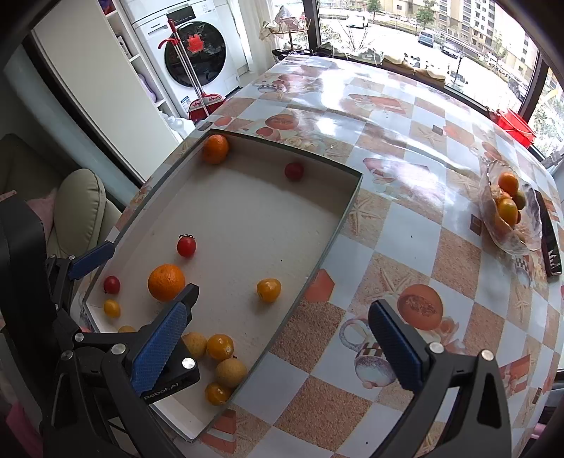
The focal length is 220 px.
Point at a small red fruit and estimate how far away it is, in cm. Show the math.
Pixel: (187, 242)
Opposite edges: (186, 234), (186, 257)
Size in pixels = 257 - 234 = 23 px
Actual size ≈ 2.3 cm
Depth = focal length · actual size / size in pixels = 220 · 2.3 / 23 = 22.0 cm
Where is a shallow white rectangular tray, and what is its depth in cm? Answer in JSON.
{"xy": [257, 224], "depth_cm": 21.9}
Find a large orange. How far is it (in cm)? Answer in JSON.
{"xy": [165, 282], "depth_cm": 17.3}
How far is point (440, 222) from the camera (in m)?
0.189
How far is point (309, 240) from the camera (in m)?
0.204
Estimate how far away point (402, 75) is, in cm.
32.5
